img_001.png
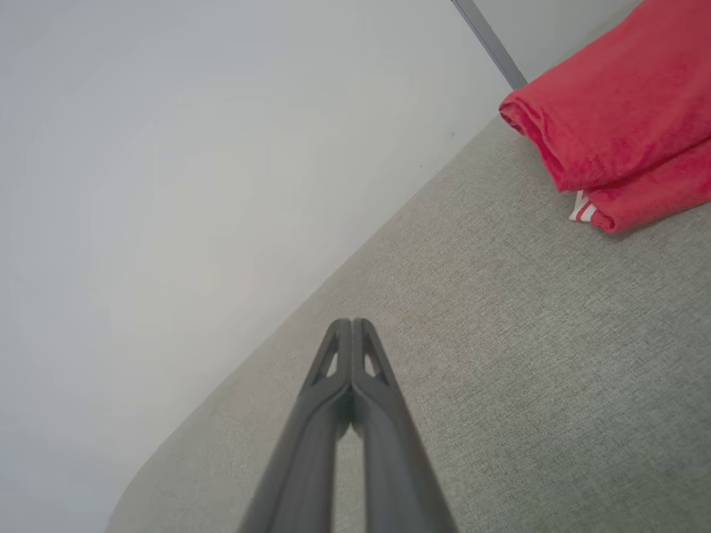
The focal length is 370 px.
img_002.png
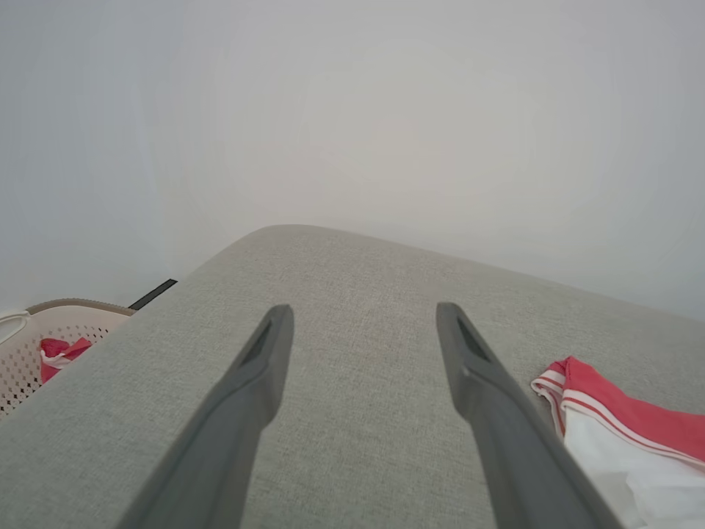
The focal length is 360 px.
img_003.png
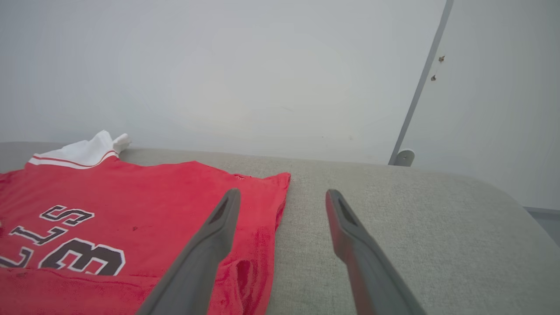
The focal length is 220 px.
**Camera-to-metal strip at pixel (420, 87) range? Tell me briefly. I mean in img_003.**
17 in.

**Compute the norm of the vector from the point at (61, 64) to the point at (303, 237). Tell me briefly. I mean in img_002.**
approx 19 in

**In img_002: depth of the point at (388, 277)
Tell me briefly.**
Maybe 15 in.

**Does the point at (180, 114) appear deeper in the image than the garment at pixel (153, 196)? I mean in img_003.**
yep

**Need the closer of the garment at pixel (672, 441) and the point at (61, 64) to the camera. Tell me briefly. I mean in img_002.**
The garment at pixel (672, 441) is the nearer one.

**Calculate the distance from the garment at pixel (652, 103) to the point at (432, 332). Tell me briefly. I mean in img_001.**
7 in or so.

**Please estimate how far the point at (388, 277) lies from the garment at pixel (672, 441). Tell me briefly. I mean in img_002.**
Straight line: 10 in.

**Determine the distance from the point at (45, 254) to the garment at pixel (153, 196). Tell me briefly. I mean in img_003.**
~4 in

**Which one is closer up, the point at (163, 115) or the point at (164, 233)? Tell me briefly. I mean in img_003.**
The point at (164, 233), by the look of it.

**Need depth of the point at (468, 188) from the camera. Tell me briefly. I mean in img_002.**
Roughly 22 in from the viewpoint.

